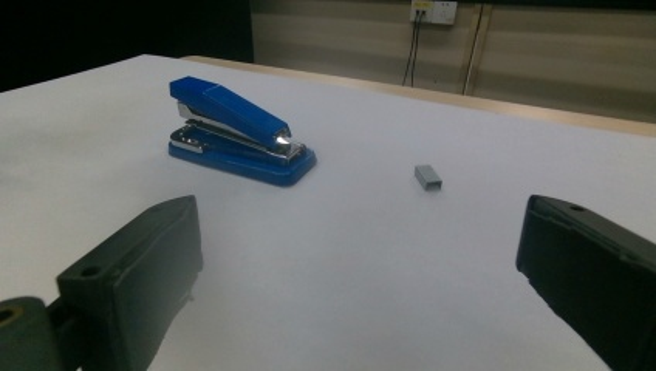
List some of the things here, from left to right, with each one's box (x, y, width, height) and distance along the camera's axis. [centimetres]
1. blue stapler: [169, 77, 147, 109], 28.2 cm
2. small gray block: [415, 165, 27, 25], 25.8 cm

